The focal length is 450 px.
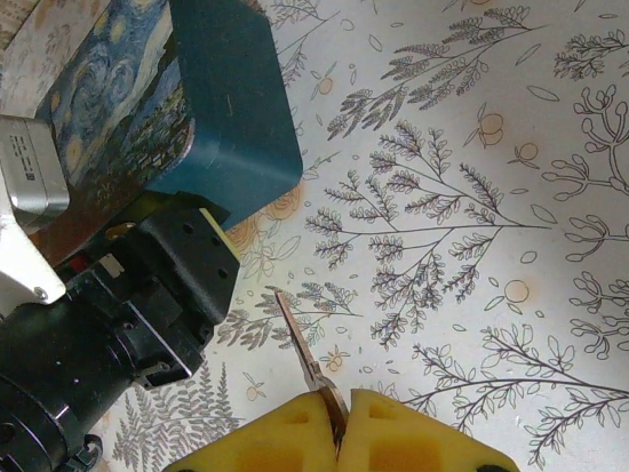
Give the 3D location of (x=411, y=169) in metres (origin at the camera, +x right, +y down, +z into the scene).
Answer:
(0.045, -0.031, 0.206)

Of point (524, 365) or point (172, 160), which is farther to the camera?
point (172, 160)

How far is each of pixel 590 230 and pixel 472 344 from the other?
0.062 meters

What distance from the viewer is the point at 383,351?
0.204m

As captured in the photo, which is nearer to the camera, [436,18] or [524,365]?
[524,365]

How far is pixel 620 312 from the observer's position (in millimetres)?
146

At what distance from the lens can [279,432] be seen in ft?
0.239

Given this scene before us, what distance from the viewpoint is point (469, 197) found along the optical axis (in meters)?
0.186

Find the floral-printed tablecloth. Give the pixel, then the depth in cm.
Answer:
(510, 204), 17.5 cm

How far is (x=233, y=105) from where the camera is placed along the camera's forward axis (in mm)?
225

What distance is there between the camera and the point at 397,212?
0.208m

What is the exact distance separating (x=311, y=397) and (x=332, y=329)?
0.140 metres

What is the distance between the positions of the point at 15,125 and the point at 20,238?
48mm

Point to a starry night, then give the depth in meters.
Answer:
(230,112), 0.220 meters

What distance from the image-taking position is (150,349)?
0.186 metres

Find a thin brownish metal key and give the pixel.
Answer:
(301,346)

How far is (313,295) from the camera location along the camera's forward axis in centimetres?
23.6

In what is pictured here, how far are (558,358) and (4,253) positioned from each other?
21.2 cm

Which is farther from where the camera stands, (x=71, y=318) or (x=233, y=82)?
(x=233, y=82)

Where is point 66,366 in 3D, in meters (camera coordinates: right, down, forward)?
(-0.091, 0.048, 0.165)
